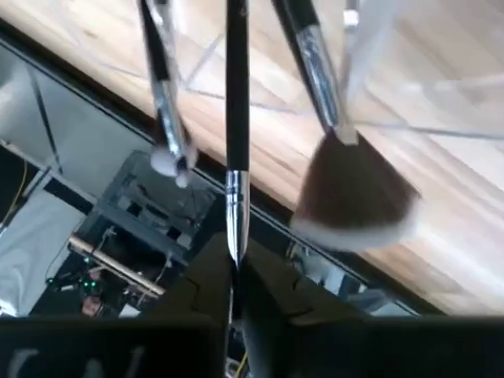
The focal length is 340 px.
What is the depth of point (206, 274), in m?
0.08
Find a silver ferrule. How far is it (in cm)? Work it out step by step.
Pixel: (237, 182)
Endpoints: (237, 171), (237, 266)
Apparent span = 266 - 171 = 95 px
Actual span ≈ 2.5 cm
Depth = focal length × actual span / apparent span = 340 × 2.5 / 95 = 8.9 cm
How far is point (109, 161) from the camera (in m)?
3.19
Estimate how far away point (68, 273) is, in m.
2.85
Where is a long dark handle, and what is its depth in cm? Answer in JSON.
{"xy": [237, 140], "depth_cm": 9.2}
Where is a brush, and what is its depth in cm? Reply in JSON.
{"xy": [354, 215], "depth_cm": 9.2}
